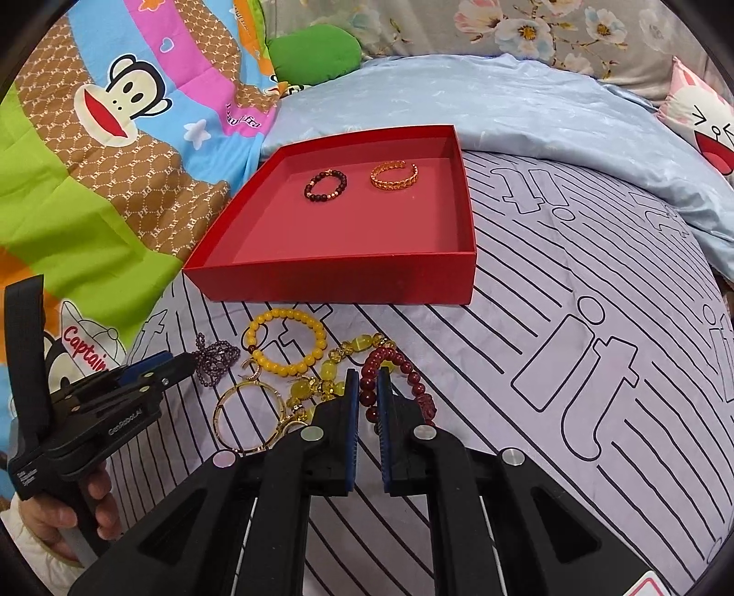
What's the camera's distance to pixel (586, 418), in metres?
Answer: Roughly 0.129 m from the viewpoint.
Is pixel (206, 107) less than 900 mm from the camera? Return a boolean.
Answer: True
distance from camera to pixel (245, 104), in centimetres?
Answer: Somewhere near 48.9 cm.
